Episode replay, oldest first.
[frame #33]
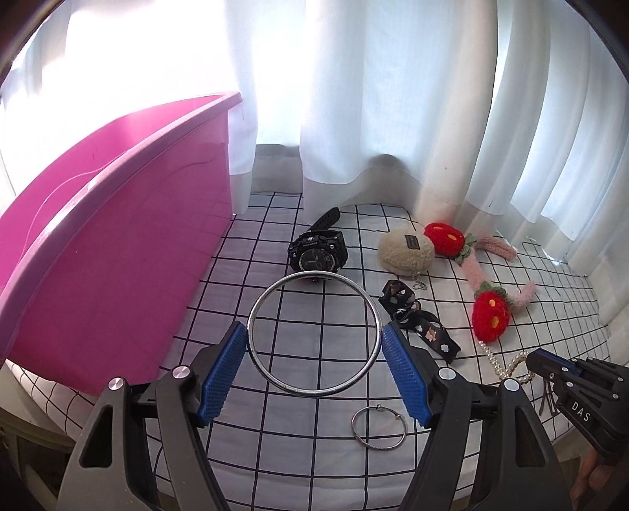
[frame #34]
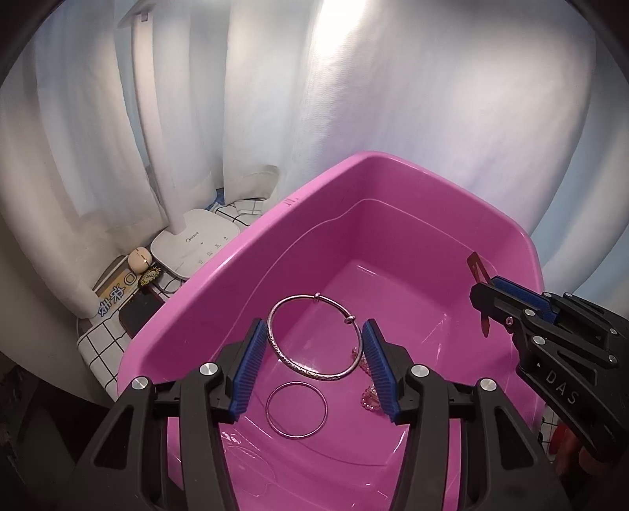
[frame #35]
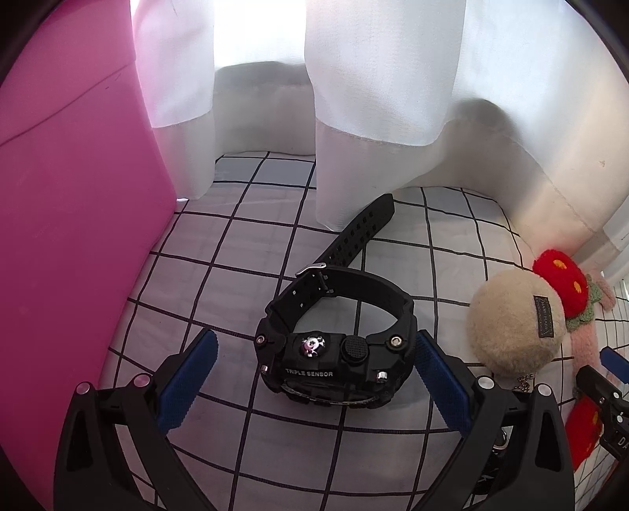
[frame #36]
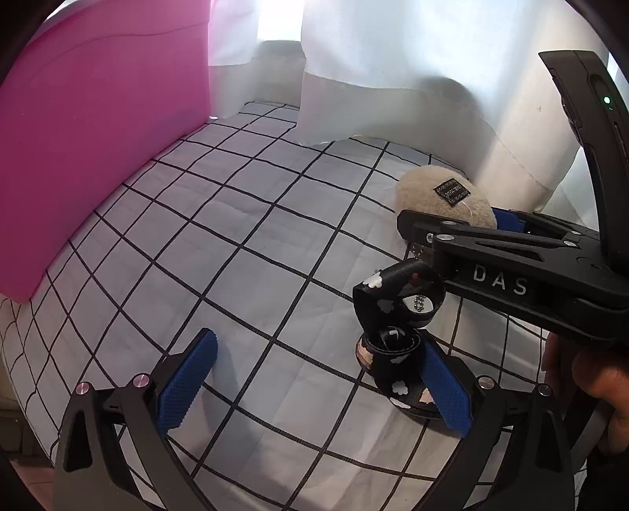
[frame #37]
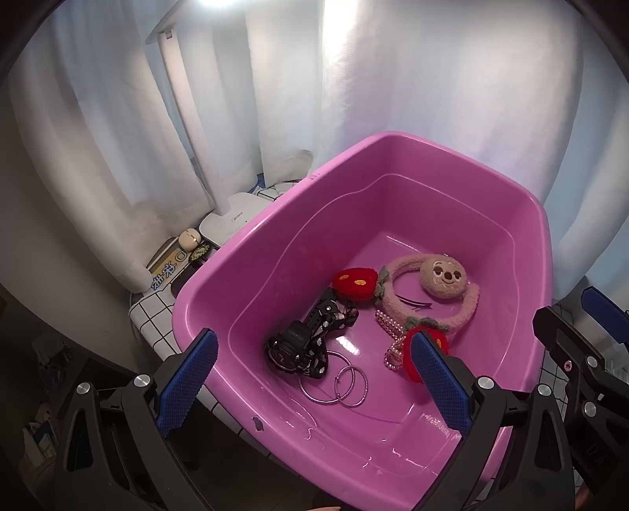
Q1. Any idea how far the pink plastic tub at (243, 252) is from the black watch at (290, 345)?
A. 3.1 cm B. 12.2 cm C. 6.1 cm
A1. B. 12.2 cm

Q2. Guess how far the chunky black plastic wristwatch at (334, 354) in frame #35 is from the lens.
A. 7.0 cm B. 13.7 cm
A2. A. 7.0 cm

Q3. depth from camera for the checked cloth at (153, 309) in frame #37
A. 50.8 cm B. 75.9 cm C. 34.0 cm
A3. C. 34.0 cm

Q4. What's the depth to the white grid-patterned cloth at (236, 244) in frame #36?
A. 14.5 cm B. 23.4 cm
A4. A. 14.5 cm

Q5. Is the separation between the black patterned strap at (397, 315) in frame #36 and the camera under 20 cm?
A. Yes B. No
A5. A. Yes

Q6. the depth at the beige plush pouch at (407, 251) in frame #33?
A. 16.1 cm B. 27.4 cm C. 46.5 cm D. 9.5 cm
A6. B. 27.4 cm

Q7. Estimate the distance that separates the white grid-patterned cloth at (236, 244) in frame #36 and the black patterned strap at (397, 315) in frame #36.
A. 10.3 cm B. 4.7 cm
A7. A. 10.3 cm

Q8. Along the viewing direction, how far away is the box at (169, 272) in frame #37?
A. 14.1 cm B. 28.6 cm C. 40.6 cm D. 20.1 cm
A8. C. 40.6 cm

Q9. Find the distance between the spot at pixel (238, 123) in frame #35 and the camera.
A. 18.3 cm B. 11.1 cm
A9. A. 18.3 cm

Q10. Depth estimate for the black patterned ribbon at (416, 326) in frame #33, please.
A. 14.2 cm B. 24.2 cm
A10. B. 24.2 cm

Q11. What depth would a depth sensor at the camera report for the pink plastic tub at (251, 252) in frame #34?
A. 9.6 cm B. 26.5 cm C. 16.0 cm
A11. C. 16.0 cm

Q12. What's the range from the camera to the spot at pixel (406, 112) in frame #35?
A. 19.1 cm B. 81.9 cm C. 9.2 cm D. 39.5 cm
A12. C. 9.2 cm

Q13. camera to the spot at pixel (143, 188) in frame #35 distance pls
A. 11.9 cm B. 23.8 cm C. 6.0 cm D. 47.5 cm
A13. A. 11.9 cm

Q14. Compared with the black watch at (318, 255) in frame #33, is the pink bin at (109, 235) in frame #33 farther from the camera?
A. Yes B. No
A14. B. No

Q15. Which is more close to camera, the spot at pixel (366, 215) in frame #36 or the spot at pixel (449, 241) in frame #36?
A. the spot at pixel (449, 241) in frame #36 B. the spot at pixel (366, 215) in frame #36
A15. A. the spot at pixel (449, 241) in frame #36

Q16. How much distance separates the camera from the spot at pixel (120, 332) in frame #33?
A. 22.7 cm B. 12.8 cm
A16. B. 12.8 cm

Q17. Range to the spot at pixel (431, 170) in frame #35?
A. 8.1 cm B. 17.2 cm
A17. B. 17.2 cm

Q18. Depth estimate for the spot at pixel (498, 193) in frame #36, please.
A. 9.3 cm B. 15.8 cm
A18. B. 15.8 cm

